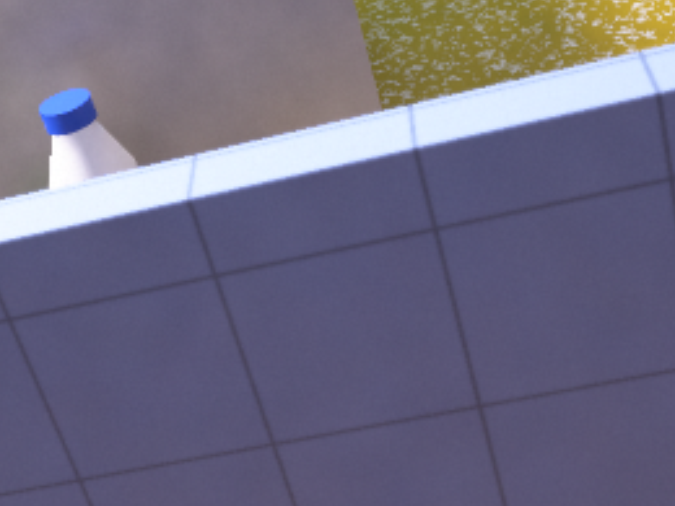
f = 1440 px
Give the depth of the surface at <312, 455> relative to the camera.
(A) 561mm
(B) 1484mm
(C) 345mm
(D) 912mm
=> C
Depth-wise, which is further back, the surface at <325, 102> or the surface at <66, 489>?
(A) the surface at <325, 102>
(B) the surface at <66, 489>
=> A
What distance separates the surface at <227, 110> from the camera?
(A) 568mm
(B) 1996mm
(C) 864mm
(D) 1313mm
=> C
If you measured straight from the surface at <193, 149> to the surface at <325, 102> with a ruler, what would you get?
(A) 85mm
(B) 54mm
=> A
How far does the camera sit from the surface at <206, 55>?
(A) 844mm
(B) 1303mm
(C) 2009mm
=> A
